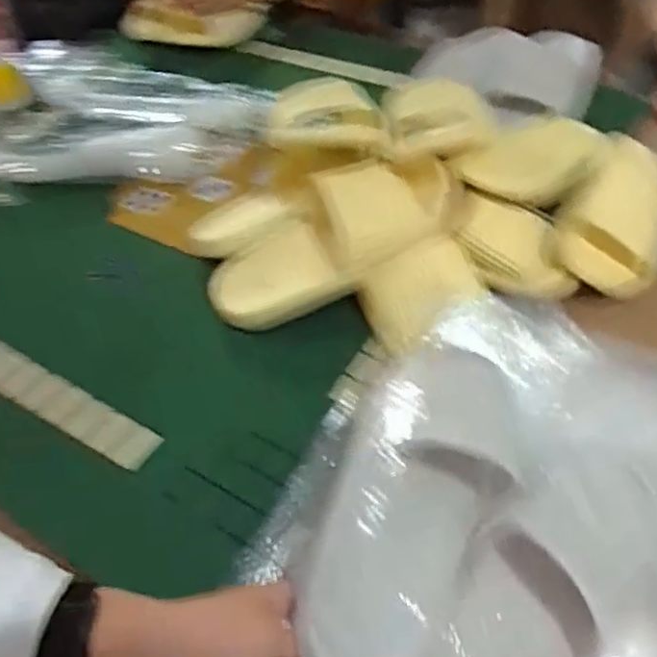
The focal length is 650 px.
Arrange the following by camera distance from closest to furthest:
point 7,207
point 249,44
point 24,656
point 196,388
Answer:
point 24,656 < point 196,388 < point 7,207 < point 249,44

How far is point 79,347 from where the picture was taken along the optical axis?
0.707 metres

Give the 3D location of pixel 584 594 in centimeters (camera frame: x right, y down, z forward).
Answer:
(16.8, 17.5, 42.1)

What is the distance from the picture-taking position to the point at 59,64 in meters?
0.911

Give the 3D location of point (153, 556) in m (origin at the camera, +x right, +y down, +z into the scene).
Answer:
(-0.140, 0.183, 0.524)

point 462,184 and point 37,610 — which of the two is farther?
point 462,184

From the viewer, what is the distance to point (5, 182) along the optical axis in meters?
0.838

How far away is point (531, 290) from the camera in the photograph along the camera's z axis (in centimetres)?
63.4

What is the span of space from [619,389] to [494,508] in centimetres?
18.1

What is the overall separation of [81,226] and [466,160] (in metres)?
0.444

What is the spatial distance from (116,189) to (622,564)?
0.682 m

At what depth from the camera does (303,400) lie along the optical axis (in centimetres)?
68.0

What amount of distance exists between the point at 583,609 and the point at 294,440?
10.18 inches

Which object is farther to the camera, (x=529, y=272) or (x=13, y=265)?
(x=13, y=265)

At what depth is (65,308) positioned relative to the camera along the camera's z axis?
0.715 meters

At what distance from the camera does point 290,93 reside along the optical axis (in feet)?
2.339

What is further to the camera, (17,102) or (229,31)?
(229,31)

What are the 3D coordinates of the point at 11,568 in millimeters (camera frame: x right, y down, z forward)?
(-198, 150, 409)

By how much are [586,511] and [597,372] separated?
131mm

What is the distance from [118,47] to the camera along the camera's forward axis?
105.0 cm

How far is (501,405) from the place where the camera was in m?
0.515

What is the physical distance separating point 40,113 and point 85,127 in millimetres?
86

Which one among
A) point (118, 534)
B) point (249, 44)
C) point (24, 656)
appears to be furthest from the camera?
point (249, 44)
